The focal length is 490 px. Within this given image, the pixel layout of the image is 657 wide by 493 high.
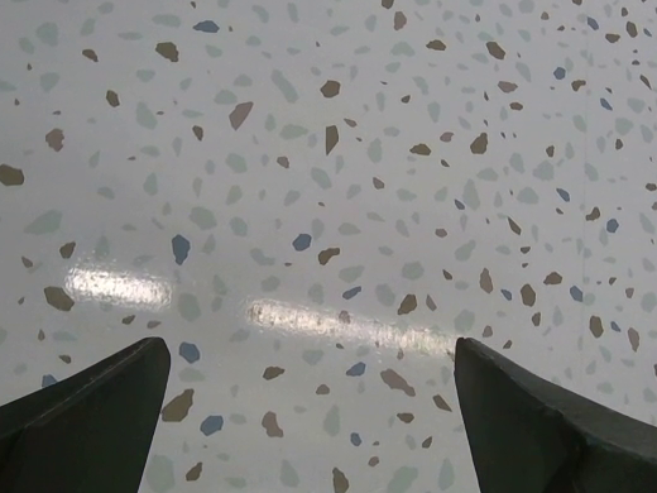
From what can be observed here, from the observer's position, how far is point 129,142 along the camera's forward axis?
364mm

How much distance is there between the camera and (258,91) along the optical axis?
15.69 inches

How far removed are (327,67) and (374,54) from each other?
0.046 m

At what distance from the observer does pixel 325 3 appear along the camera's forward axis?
435 millimetres

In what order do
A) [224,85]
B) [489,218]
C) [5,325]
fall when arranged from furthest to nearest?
1. [489,218]
2. [224,85]
3. [5,325]

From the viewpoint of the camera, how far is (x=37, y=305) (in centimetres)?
32.2

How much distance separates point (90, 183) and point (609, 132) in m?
0.467

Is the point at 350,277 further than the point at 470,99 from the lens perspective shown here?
No

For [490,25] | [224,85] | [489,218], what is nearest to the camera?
[224,85]

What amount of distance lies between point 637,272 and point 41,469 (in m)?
0.494

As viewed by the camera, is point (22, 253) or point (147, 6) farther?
point (147, 6)

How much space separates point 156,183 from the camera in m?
0.361

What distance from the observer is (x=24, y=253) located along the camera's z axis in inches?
12.92

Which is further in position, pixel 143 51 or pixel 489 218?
pixel 489 218

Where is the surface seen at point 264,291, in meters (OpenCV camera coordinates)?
(-0.046, 0.033, 0.360)

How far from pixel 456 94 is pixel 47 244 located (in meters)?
0.352

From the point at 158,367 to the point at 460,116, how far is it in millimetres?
374

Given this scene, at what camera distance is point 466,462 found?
36.4 centimetres

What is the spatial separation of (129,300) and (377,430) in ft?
0.651

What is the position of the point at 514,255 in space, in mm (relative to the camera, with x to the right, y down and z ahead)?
(160, 8, 418)

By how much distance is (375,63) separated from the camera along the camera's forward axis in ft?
1.418

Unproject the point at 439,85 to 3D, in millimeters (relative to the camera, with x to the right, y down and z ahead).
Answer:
(99, -143, 443)

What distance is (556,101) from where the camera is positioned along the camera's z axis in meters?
0.471
